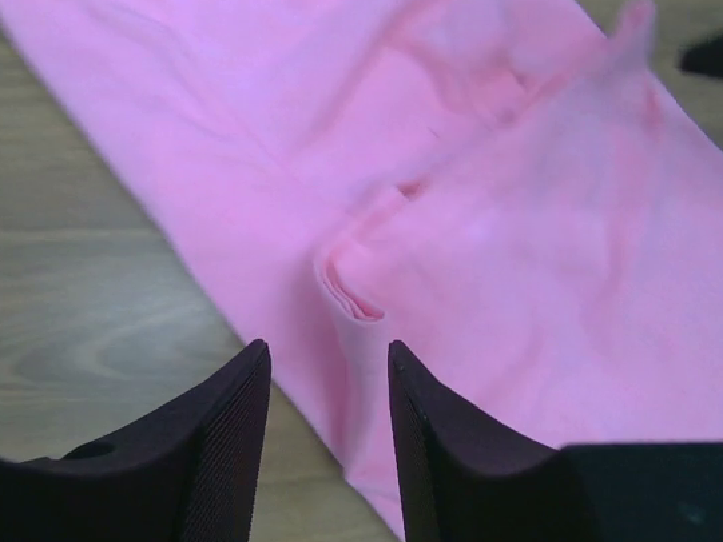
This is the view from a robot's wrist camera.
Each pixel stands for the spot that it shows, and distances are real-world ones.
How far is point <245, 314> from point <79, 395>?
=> 8.0 centimetres
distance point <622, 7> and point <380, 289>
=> 19.8 centimetres
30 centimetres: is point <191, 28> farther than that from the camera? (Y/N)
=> N
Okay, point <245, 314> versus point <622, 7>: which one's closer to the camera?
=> Point <245, 314>
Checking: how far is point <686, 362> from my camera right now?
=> 26.8 centimetres
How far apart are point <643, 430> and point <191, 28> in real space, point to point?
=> 29.5 centimetres
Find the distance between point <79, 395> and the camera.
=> 22.4 centimetres
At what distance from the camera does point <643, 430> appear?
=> 26.2 centimetres
